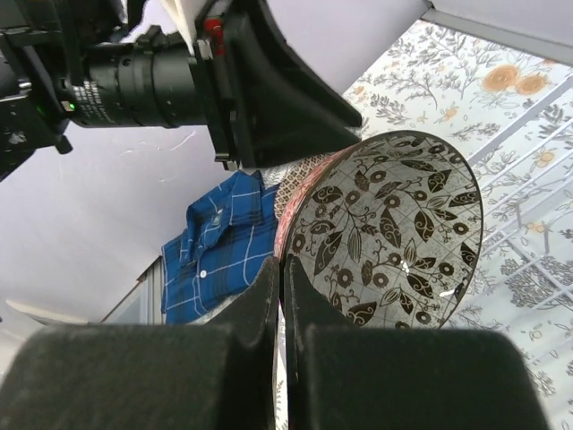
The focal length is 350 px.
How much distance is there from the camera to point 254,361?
4.5 cm

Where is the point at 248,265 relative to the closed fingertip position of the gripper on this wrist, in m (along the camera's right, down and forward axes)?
(-0.057, 0.052, 0.389)

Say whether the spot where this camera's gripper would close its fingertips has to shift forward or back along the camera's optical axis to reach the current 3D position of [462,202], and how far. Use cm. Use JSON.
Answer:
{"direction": "forward", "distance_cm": 3.4}

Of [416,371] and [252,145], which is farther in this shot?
[252,145]

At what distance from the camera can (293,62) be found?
0.766ft

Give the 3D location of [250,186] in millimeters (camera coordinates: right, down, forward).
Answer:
(-66, -58, 638)

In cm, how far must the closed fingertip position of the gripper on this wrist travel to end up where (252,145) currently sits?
11.7

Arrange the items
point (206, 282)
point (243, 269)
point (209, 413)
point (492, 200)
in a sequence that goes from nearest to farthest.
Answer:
point (209, 413)
point (492, 200)
point (243, 269)
point (206, 282)

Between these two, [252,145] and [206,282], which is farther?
[206,282]

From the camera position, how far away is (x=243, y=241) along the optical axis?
0.581 metres

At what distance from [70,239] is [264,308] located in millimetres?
773

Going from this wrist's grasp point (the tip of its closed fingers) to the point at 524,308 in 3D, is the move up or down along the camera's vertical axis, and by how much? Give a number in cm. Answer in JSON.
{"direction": "down", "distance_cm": 5.9}

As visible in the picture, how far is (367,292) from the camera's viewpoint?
0.208 meters

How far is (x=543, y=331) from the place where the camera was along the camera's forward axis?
287mm

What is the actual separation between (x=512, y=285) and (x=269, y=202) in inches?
14.86

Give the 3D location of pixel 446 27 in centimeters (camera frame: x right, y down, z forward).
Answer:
(24.9, -29.9, 54.3)

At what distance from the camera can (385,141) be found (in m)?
0.160

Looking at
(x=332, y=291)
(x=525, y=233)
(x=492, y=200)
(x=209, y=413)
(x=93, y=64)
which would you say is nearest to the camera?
(x=209, y=413)

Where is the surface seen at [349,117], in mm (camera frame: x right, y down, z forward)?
(46, -73, 254)

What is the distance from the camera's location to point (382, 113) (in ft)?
1.790

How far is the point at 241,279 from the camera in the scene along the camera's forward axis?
53.6 centimetres

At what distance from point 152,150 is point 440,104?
1.621 feet

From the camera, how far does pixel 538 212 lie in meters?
0.331

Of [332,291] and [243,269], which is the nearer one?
[332,291]

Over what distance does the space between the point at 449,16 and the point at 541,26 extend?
6.67 inches

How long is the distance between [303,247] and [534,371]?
0.779ft

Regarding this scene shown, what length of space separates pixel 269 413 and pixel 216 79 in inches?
7.25
